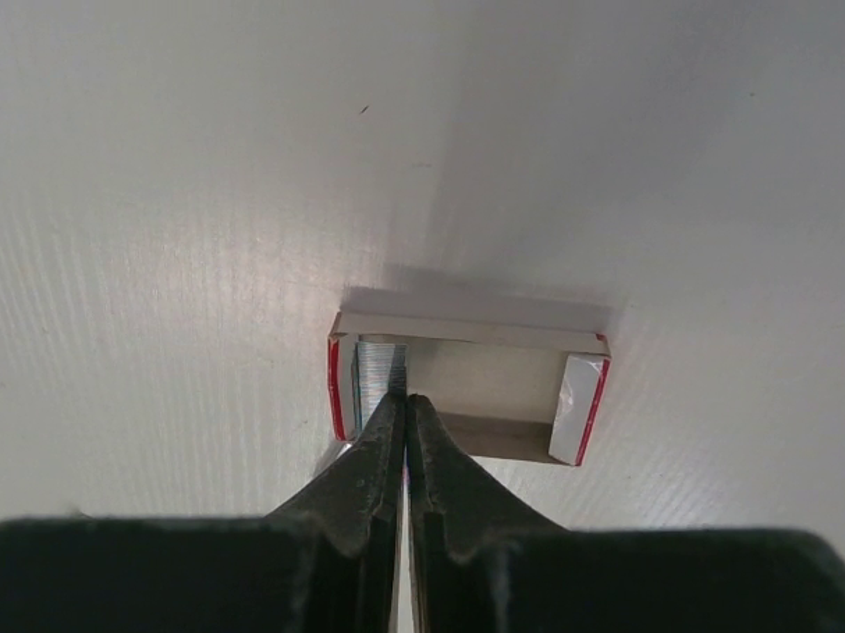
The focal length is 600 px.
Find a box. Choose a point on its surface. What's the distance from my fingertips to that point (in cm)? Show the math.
Where the fingertips would meet: at (404, 403), depth ≈ 14.9 cm
Box: at (511, 379), depth ≈ 15.8 cm
Ahead = object depth - fingertip depth = 15.8 - 14.9 = 0.9 cm
Right of the fingertips ≈ 2.8 cm
Down from the fingertips ≈ -0.5 cm
Distance = √(ahead² + right² + down²) = √(0.9² + 2.8² + (-0.5)²) = 3.0 cm
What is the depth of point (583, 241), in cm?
13.5
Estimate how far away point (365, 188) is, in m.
0.134
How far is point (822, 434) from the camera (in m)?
0.157
